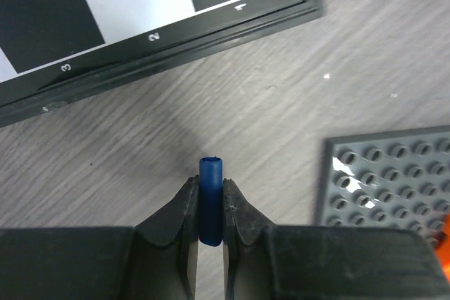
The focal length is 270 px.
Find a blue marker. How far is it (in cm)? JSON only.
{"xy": [211, 165], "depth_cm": 12.2}
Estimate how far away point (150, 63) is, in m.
0.107
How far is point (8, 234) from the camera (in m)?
0.034
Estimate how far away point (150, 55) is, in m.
0.106
